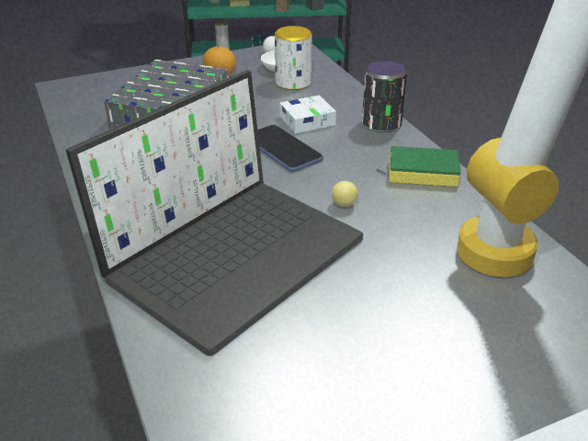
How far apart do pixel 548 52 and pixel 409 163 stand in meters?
0.35

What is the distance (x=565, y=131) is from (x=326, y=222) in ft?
6.78

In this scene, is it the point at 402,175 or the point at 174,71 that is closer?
the point at 402,175

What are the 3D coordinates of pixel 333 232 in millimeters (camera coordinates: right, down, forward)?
(57, 18, 967)

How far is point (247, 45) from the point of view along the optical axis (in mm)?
2928

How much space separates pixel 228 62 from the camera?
1384 mm

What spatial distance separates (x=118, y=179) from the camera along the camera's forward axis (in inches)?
33.74

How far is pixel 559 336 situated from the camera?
0.82 metres

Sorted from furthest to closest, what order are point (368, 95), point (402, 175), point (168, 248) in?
point (368, 95)
point (402, 175)
point (168, 248)

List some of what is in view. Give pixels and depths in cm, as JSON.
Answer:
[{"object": "phone", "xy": [287, 149], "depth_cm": 116.7}, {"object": "laptop", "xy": [199, 217], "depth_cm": 99.0}]

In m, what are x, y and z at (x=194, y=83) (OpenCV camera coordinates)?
(-0.186, -0.257, 1.263)

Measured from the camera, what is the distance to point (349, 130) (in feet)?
4.07

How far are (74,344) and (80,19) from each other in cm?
254.3

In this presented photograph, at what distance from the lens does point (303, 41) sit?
4.328 ft

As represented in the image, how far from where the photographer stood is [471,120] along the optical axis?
2807 mm

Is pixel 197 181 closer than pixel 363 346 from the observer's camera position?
No

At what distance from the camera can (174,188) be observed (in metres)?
0.93

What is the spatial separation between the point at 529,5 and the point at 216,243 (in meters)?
3.61
